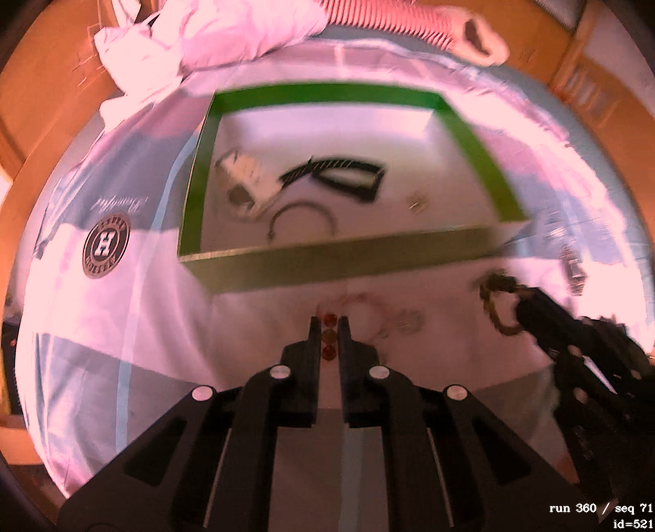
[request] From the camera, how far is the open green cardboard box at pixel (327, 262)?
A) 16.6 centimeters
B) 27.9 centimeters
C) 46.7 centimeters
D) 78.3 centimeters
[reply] A
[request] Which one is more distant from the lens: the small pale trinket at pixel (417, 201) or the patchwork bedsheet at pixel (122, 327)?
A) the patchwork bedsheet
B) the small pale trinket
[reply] B
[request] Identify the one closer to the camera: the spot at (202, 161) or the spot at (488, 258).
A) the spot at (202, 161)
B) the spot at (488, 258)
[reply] A
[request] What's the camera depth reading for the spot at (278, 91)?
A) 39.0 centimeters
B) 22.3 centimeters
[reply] B
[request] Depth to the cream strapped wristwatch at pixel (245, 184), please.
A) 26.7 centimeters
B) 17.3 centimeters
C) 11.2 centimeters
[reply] B
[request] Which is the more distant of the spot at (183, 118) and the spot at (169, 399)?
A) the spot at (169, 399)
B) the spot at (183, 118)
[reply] B
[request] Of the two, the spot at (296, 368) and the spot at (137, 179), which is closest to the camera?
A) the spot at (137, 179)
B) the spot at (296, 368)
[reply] B
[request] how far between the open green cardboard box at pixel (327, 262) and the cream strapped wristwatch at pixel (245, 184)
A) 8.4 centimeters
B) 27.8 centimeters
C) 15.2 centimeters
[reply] A
